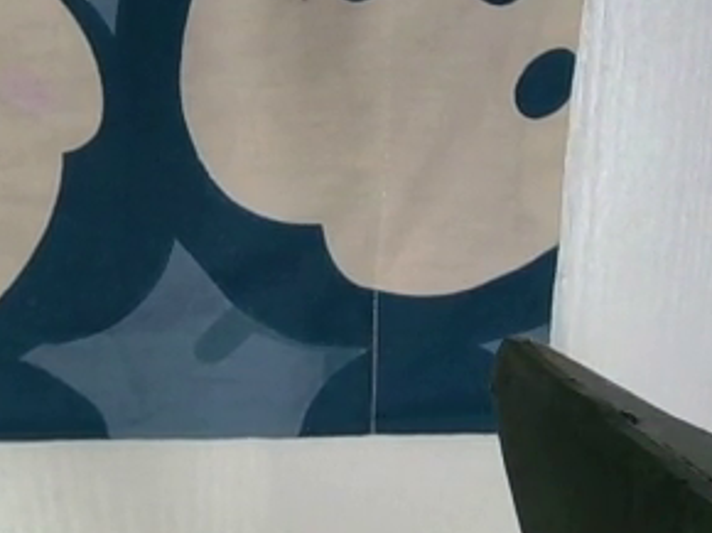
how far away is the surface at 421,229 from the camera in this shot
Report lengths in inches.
Approximately 10in.
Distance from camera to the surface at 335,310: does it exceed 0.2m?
yes
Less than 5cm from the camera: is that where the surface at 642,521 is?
no
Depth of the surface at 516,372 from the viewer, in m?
Around 0.15m.
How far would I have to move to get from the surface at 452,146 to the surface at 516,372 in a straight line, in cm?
Approximately 12cm.
